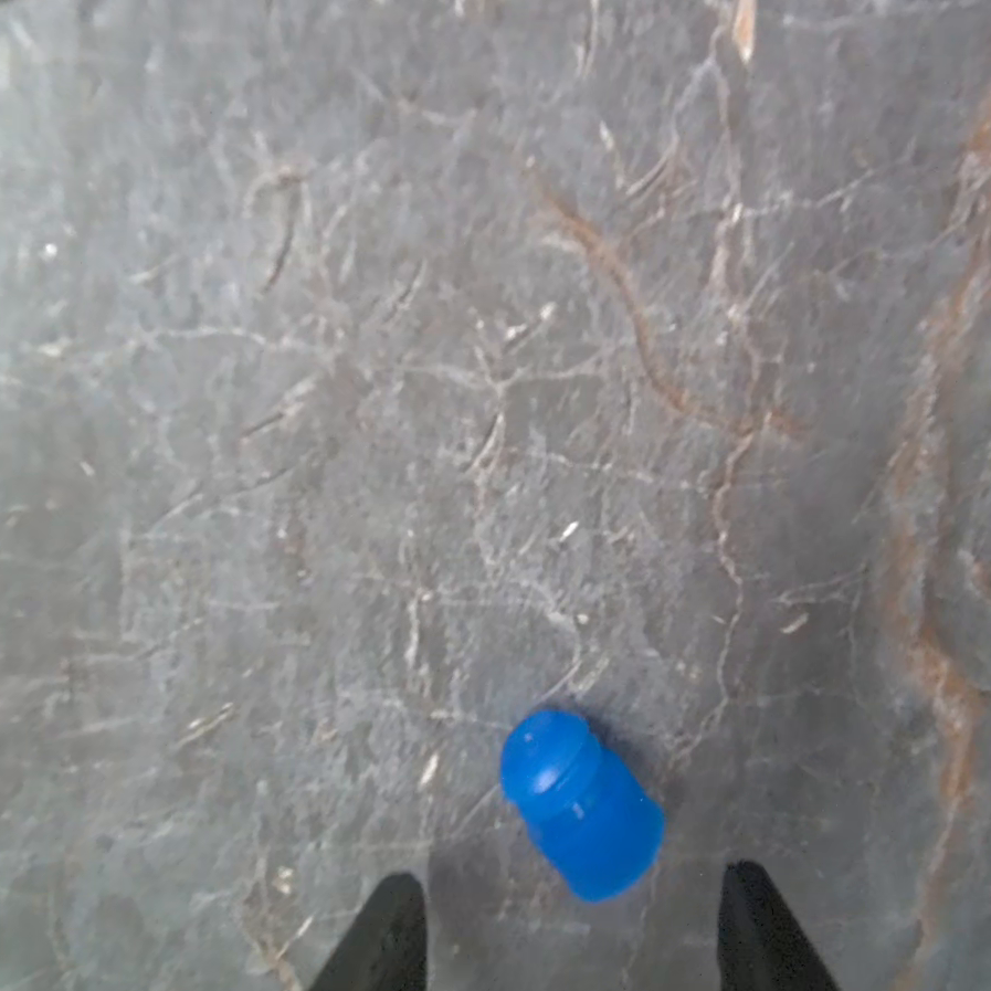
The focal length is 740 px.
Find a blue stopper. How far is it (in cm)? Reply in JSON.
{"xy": [596, 822], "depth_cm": 9.7}
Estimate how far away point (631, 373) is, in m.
0.096
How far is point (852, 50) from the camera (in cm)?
9.2
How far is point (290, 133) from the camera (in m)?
0.081
